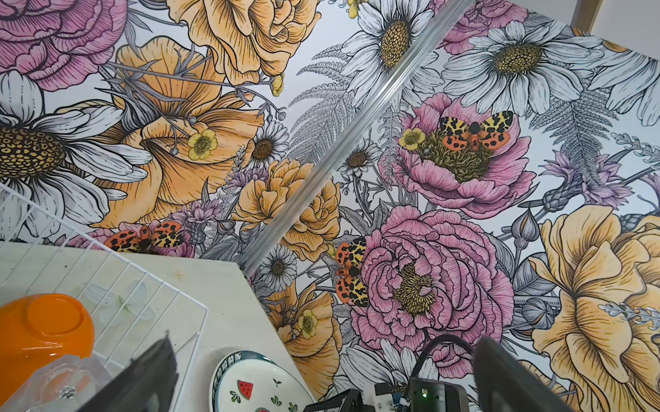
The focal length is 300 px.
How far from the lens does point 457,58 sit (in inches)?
29.52

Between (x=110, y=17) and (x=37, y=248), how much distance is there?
34.6cm

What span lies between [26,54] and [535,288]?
0.86m

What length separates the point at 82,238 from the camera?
0.54m

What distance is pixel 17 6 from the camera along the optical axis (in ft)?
1.04

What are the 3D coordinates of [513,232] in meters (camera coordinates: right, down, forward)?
(0.377, 0.049, 0.634)

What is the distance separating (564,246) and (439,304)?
26.0 cm

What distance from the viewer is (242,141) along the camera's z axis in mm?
629

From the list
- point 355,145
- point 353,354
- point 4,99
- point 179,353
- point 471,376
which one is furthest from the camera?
point 355,145

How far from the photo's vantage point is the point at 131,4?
1.234 feet

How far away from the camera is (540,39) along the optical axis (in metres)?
0.67

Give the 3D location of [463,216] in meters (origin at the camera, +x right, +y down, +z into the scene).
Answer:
(0.296, 0.020, 0.682)

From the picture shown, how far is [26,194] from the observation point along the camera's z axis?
1.433 feet

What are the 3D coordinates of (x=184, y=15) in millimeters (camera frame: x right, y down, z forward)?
(-212, -259, 421)

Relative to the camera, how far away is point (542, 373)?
0.58 metres

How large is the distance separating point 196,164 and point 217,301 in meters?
0.28

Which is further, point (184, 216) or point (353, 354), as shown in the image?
point (353, 354)

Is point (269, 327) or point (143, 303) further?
point (269, 327)

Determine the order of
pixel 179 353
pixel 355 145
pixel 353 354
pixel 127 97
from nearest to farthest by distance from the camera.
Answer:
pixel 127 97
pixel 179 353
pixel 353 354
pixel 355 145

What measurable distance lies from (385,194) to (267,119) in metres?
0.34

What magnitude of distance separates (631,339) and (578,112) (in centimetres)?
39.5

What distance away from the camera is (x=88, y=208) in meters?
0.51

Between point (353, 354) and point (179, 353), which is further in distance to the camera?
point (353, 354)
